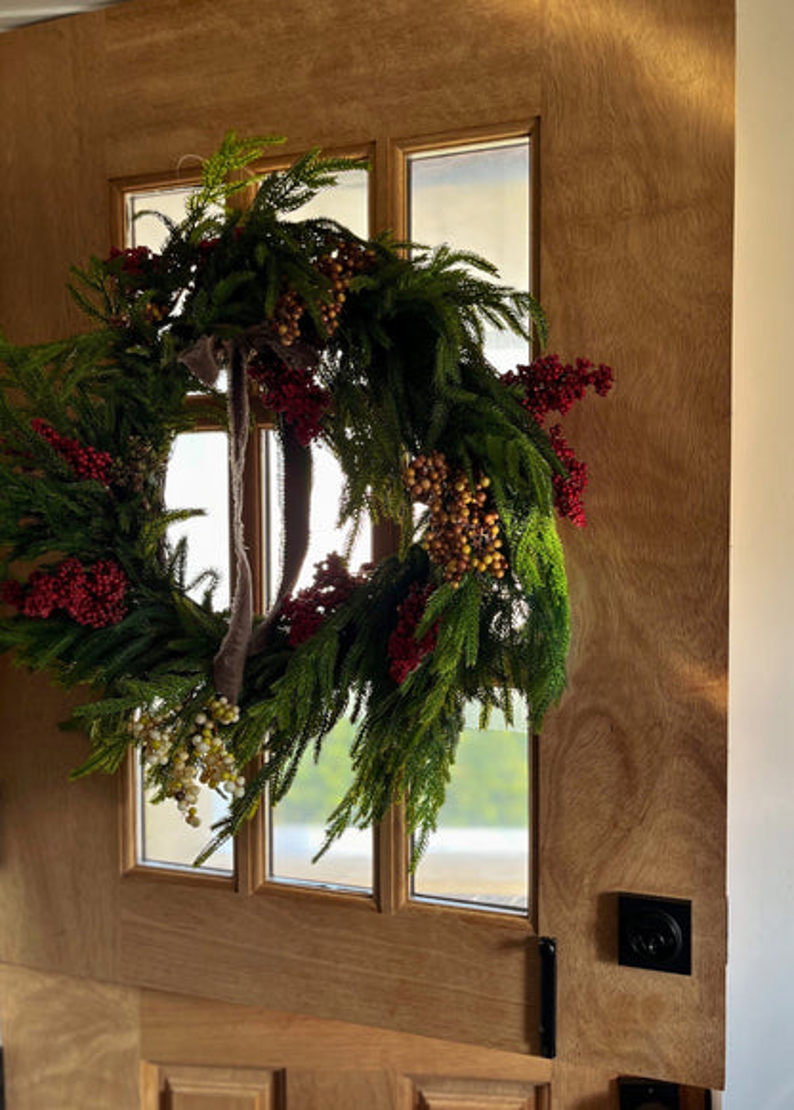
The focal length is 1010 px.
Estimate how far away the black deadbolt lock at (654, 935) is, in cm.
105.0
